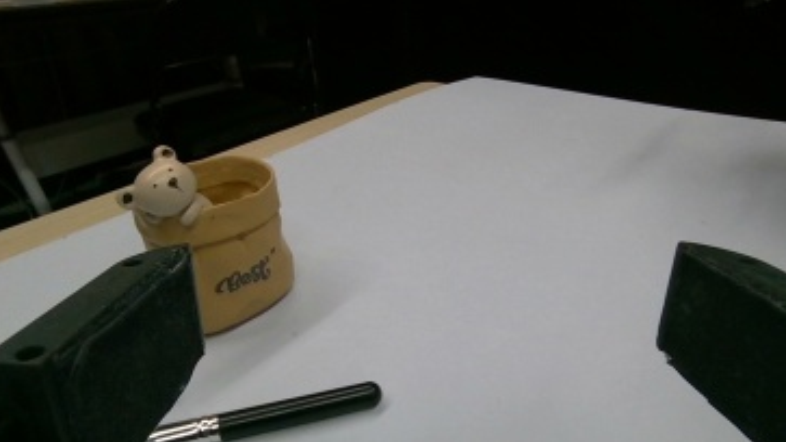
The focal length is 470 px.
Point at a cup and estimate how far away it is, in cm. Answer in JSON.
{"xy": [219, 245], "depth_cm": 24.2}
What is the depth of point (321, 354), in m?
0.26
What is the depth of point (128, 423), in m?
0.07
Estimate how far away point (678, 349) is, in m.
0.09
